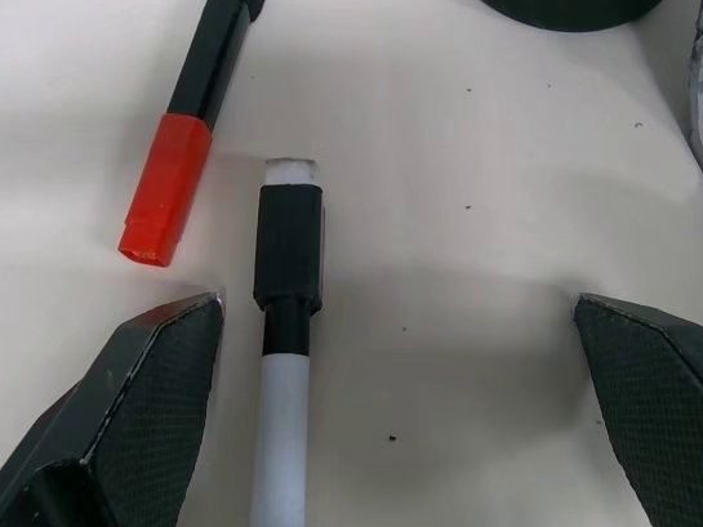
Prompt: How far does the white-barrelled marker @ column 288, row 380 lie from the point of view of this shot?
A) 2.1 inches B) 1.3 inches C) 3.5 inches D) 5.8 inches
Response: C)

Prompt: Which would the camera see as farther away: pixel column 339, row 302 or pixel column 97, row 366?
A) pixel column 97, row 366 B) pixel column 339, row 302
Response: B)

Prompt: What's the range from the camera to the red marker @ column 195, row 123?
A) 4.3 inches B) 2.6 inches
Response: A)

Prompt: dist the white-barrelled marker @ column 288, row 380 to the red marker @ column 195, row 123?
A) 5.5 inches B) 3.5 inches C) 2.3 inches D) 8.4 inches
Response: C)

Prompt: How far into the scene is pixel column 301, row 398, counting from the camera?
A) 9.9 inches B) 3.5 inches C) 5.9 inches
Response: B)

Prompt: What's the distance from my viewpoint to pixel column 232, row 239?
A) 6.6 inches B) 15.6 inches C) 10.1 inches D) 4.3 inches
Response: D)

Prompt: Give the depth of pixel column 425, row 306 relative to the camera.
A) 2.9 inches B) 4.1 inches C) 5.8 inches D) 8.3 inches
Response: B)

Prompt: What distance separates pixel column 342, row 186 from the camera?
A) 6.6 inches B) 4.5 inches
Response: B)

